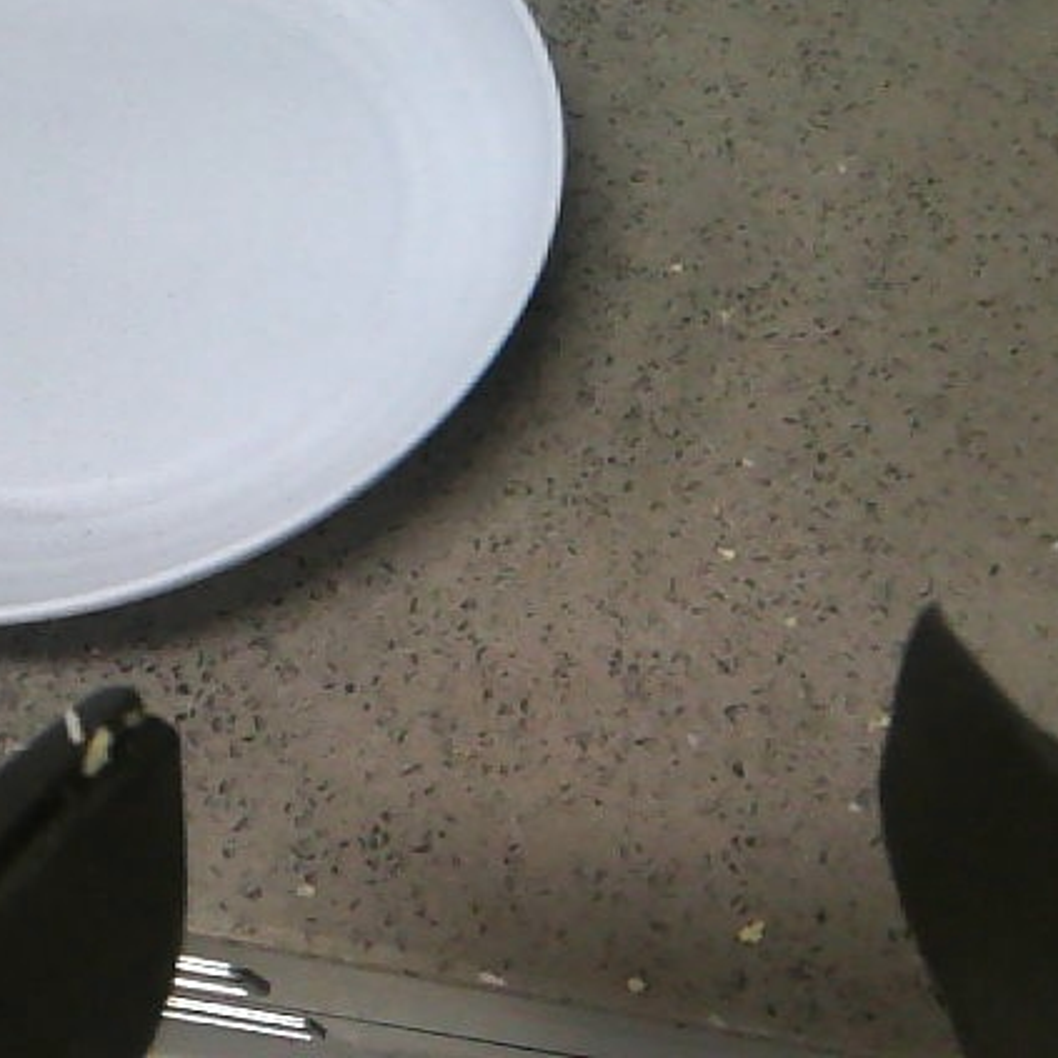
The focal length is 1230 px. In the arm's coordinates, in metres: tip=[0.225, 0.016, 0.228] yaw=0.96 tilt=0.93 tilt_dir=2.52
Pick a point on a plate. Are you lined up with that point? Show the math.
Plate: pixel (138, 181)
Spot straight below the gripper: (524, 971)
Gap right in the picture ≈ -0.091 m
Gap up in the picture ≈ 0.178 m
Picture right, in the arm's axes = (cos(yaw), sin(yaw)) = (cos(0.96), sin(0.96)) = (0.574, 0.819)
Picture up, in the arm's axes = (-sin(yaw), cos(yaw)) = (-0.819, 0.574)
Move = gap right × picture right + gap up × picture up = -0.091 × (0.574, 0.819) + 0.178 × (-0.819, 0.574) = (-0.198, 0.028) m
Goal = tip + move = (0.225, 0.016) + (-0.198, 0.028) = (0.027, 0.044) m
Distance to move = √((-0.198)² + 0.028²) = 0.200 m
Lined up (within 0.02 m)? 0.200 ≥ 0.02, so no
